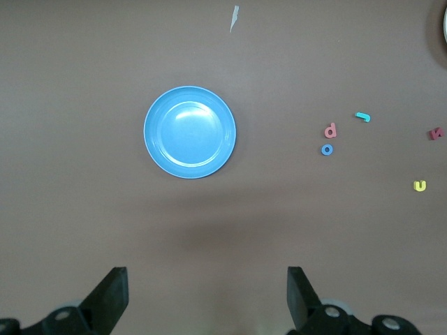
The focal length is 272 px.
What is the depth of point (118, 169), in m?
0.620
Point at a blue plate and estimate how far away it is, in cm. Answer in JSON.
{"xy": [190, 132], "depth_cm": 59.9}
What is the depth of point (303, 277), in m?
0.133
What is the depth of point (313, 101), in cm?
59.6
